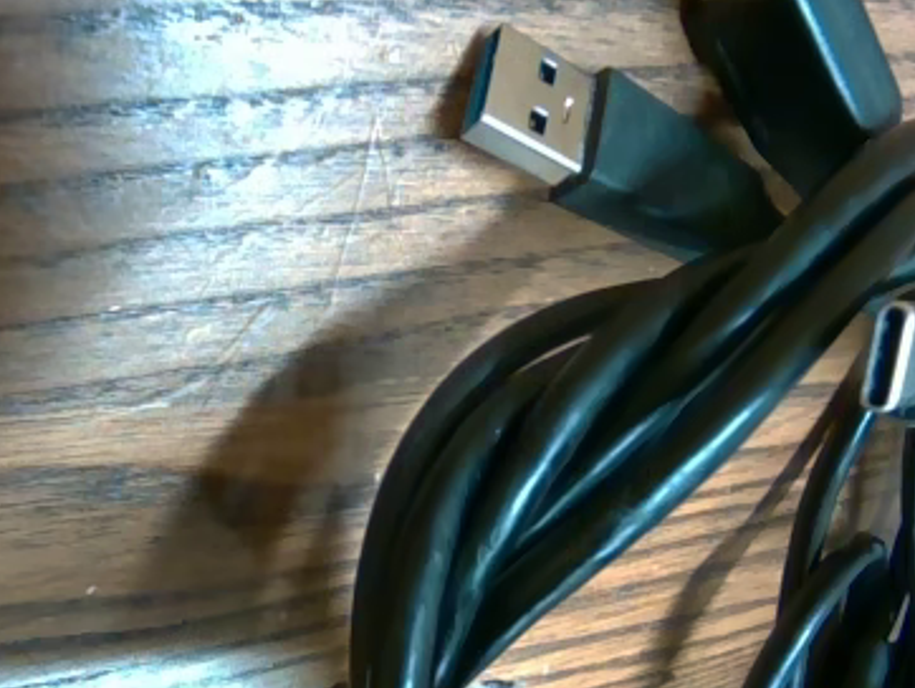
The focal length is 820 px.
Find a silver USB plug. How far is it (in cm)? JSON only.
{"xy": [532, 87], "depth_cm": 8.8}
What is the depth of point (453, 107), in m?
0.088
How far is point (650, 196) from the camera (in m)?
0.098
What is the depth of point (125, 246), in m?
0.078
